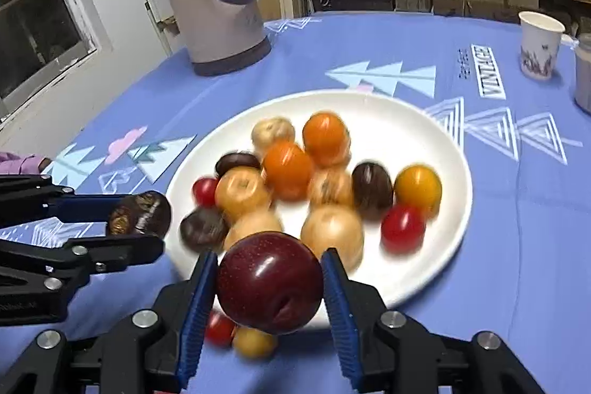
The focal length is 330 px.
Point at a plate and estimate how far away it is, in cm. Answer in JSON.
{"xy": [448, 247], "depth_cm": 17.9}
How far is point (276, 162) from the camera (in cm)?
26.4
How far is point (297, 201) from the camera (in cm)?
28.1
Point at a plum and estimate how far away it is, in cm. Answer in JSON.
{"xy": [270, 282], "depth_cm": 10.3}
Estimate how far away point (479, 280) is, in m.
0.185
